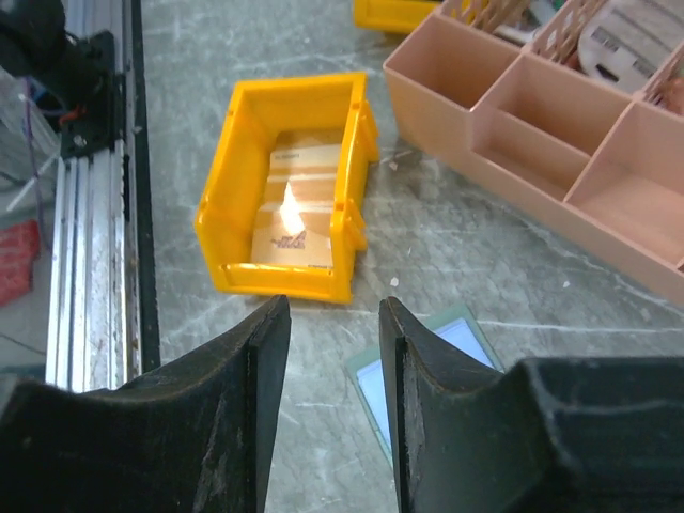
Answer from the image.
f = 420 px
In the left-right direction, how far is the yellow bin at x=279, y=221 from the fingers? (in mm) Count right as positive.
-61
